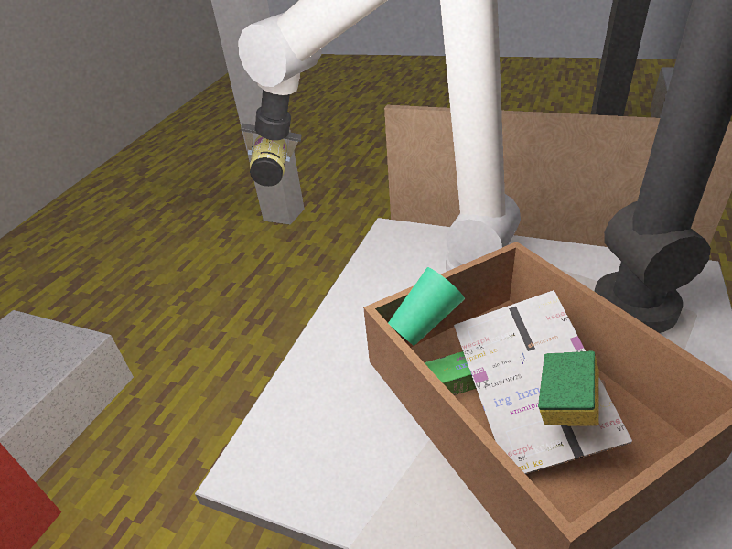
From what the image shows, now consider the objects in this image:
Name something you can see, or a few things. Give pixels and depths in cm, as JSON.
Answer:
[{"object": "jar", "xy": [268, 161], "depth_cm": 105.0}, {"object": "sponge", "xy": [569, 389], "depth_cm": 60.4}, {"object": "cup", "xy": [425, 306], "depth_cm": 69.7}, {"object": "book", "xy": [514, 383], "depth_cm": 69.2}]

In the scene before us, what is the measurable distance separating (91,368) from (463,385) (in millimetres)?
1369

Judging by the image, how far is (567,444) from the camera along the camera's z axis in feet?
2.075

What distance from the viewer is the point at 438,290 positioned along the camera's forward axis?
69.6 centimetres

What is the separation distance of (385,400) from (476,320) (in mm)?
183

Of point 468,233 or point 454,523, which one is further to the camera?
point 468,233

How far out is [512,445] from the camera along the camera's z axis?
0.652 m

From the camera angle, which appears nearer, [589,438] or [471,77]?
[589,438]

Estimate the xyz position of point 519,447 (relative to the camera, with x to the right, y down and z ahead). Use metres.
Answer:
(0.198, 0.224, 0.648)

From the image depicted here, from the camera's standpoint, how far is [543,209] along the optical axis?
115.3 cm

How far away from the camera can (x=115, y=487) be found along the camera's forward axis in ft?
4.831

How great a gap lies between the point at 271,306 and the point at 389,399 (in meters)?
1.376

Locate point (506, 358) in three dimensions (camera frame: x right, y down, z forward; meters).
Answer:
(0.200, 0.119, 0.714)

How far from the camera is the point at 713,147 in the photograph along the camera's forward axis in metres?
0.657

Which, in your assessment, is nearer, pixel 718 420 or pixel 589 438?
pixel 718 420

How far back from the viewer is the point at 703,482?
0.622 m

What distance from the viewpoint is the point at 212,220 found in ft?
8.772

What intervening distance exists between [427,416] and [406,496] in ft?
0.339
